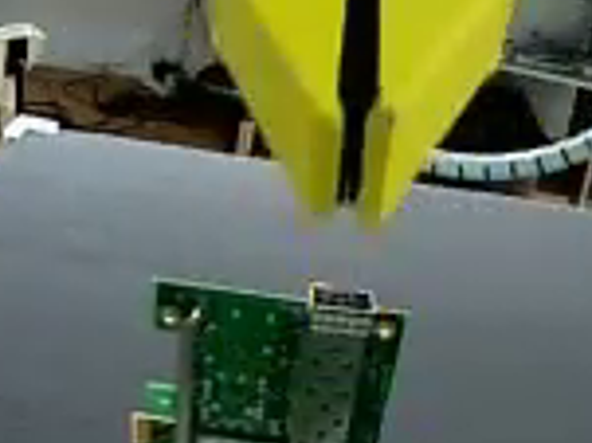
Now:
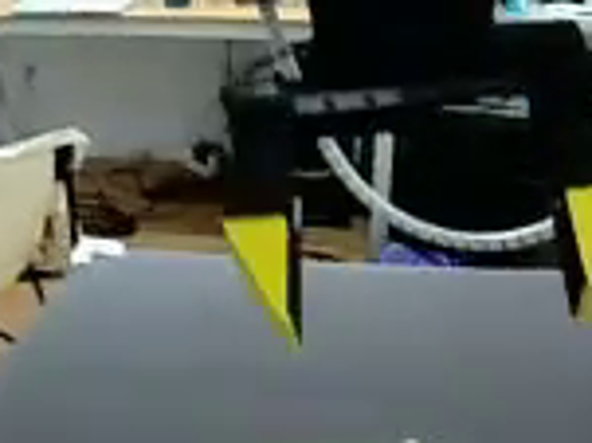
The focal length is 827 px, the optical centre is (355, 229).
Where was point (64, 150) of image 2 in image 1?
[18, 43]
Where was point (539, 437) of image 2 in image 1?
[472, 355]
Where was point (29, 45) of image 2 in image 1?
out of view
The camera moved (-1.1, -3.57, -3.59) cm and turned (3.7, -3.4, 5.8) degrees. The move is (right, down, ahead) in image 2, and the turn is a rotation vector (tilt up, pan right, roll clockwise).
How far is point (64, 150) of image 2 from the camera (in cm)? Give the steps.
In image 1: (18, 43)
Lens distortion: too large to triangulate
Depth ≈ 142.0 cm
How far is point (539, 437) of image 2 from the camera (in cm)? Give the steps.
In image 1: (472, 355)
Lens distortion: too large to triangulate
Depth ≈ 48.8 cm
